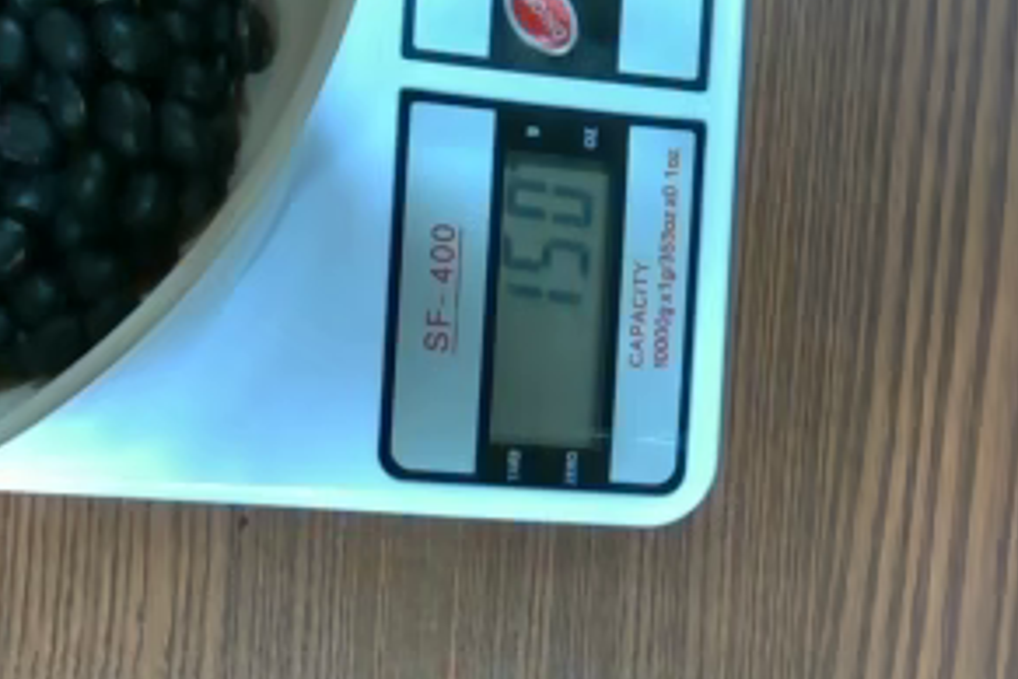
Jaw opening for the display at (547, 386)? About 1.9 cm
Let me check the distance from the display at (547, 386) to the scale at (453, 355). About 1.8 cm
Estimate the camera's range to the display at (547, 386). About 20.2 cm
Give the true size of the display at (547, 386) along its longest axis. About 5.1 cm
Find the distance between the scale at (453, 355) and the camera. About 19.9 cm
